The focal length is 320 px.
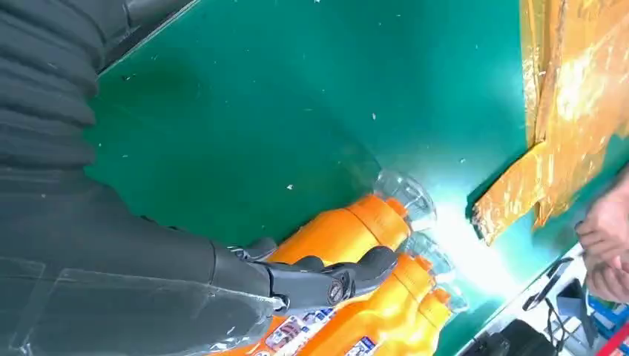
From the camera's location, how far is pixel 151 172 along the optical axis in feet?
0.661

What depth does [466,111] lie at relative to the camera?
324mm

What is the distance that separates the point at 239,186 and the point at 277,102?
68mm

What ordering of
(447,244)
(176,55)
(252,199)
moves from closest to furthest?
(176,55) < (252,199) < (447,244)

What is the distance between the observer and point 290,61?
21.1cm

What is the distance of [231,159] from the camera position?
8.84 inches

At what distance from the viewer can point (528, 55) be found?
0.327 m

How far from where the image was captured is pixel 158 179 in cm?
20.6

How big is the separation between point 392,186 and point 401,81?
0.316 feet

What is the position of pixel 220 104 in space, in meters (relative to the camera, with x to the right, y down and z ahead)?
(-0.060, -0.048, 0.202)

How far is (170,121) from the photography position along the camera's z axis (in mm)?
192

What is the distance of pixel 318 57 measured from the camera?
8.63 inches

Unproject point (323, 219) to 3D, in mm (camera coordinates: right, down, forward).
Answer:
(7, 33, 269)

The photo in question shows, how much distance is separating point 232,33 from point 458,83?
0.701 ft

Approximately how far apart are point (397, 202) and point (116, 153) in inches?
8.76

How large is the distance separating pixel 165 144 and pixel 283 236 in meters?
0.131

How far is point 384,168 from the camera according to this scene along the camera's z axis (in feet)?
1.005

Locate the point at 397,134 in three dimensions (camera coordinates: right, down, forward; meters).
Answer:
(0.075, -0.042, 0.292)

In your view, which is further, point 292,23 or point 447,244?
point 447,244

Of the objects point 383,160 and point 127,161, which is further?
point 383,160

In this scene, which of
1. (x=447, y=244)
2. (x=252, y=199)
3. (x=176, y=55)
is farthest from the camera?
(x=447, y=244)

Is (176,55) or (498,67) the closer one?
(176,55)
